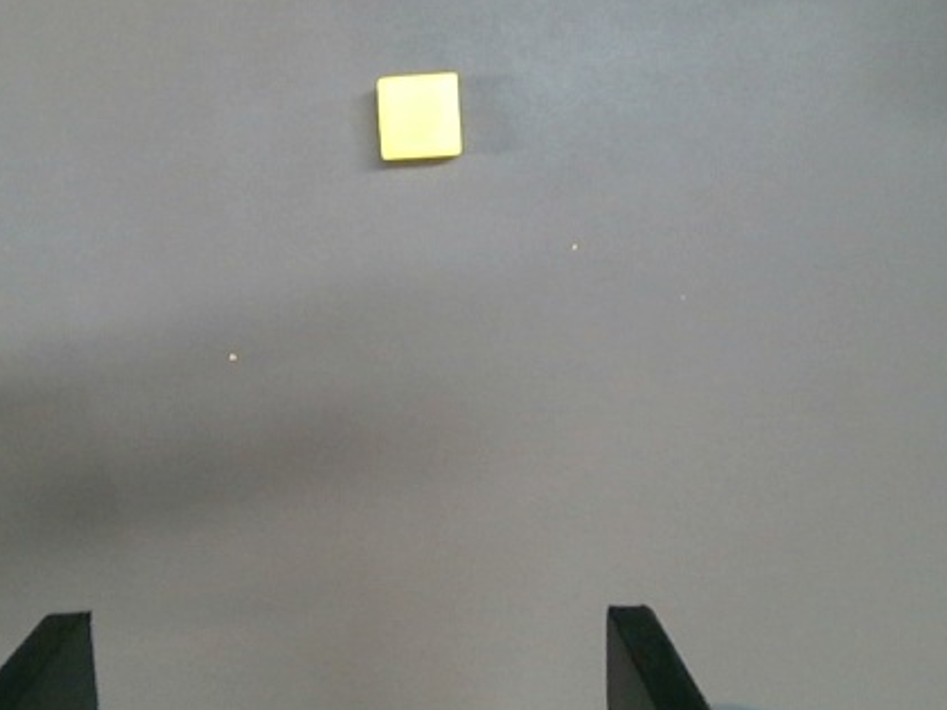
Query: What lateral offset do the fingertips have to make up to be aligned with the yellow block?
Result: Around 2.1 cm to the right.
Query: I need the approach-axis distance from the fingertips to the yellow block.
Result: Around 39.2 cm to go.
